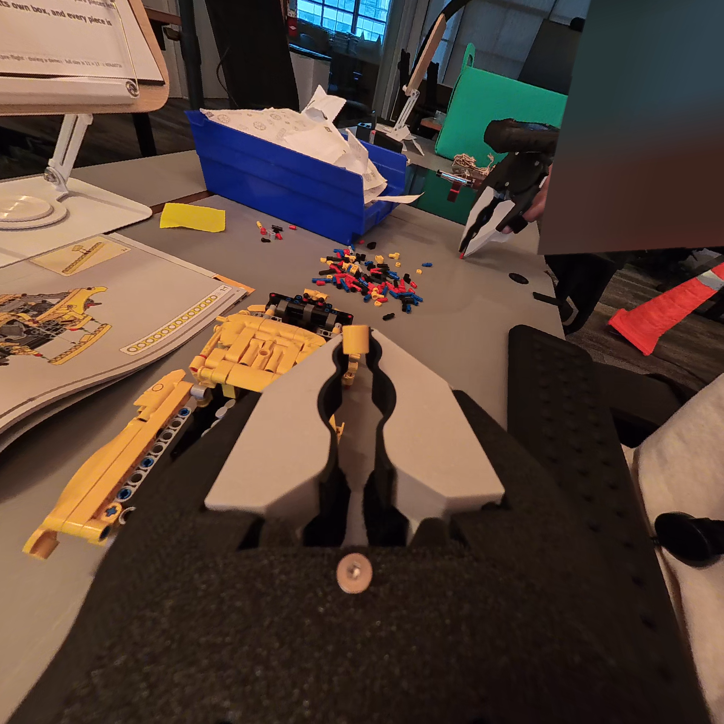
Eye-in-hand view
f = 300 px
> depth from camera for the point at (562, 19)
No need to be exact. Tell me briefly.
The depth is 475 cm.
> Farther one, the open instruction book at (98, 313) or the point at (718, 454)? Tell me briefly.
That would be the open instruction book at (98, 313).
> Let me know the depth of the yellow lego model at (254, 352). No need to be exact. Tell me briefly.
The camera is 19 cm from the yellow lego model at (254, 352).
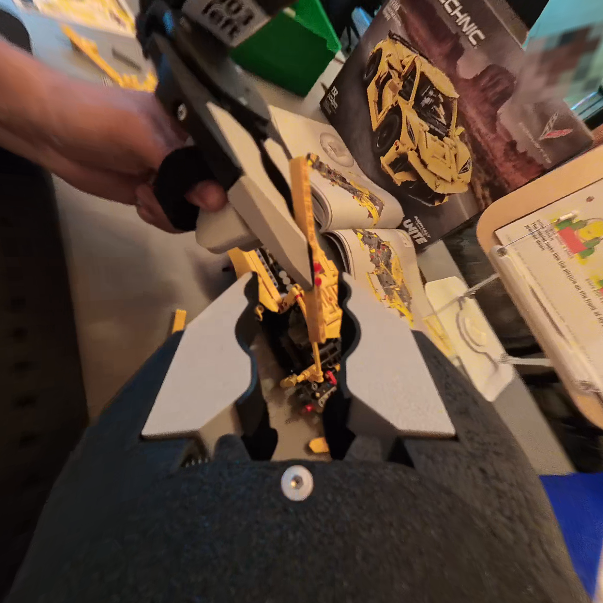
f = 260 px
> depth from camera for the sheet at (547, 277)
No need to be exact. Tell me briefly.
The depth is 35 cm.
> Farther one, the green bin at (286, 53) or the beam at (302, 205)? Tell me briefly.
That would be the green bin.
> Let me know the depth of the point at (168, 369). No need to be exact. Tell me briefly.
The camera is 8 cm from the point at (168, 369).
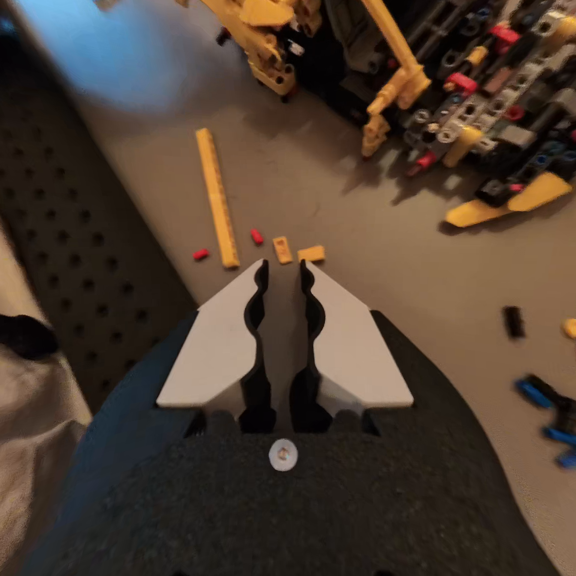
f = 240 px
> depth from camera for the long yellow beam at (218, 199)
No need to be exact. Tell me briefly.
The depth is 17 cm.
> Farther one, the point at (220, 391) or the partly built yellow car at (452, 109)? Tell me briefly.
That would be the partly built yellow car at (452, 109).
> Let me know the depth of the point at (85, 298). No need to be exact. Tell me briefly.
The camera is 16 cm from the point at (85, 298).
